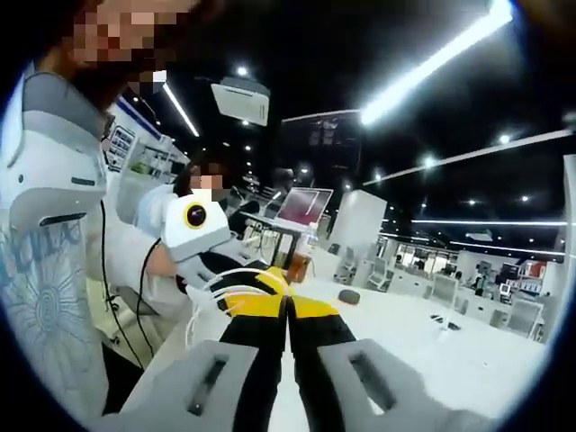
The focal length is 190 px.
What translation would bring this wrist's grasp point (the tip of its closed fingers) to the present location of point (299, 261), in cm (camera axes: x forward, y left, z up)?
(50.0, -3.0, -10.4)

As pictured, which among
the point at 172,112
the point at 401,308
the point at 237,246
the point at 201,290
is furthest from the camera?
the point at 172,112

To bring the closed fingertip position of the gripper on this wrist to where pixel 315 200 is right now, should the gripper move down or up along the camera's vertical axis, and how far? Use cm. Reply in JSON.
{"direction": "up", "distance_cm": 13.0}

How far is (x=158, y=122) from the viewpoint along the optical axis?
166.55 inches

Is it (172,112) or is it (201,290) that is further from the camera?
(172,112)

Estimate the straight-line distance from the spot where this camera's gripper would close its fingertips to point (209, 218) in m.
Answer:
0.129

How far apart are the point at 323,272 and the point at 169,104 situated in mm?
4705

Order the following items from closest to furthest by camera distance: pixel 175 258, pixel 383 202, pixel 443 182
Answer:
pixel 175 258 → pixel 443 182 → pixel 383 202

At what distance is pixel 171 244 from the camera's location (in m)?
0.167

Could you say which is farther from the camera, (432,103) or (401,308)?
(432,103)

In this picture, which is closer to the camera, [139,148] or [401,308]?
[401,308]

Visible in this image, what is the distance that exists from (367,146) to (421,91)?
1.715 metres

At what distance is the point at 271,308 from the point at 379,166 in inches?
167.37

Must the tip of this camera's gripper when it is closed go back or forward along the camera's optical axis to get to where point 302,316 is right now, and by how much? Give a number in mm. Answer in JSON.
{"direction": "back", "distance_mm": 41}

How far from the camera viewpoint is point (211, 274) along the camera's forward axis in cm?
16.1

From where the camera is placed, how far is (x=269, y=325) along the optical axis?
0.080 metres

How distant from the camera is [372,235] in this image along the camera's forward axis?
182.86 inches

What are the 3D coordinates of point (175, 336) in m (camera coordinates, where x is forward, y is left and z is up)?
(0.166, 0.136, -0.148)

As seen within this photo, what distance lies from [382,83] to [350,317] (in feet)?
8.010

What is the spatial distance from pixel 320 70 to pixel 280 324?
259.2 centimetres

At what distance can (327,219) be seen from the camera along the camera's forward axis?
18.550 feet

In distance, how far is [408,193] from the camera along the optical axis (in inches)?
164.23

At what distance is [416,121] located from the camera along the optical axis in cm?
202.8

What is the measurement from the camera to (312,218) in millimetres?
953

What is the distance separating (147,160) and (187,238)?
5954 mm

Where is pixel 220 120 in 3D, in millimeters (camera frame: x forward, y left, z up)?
(3778, 1501, 2145)

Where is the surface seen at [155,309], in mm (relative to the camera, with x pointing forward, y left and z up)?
(569, 539, -389)
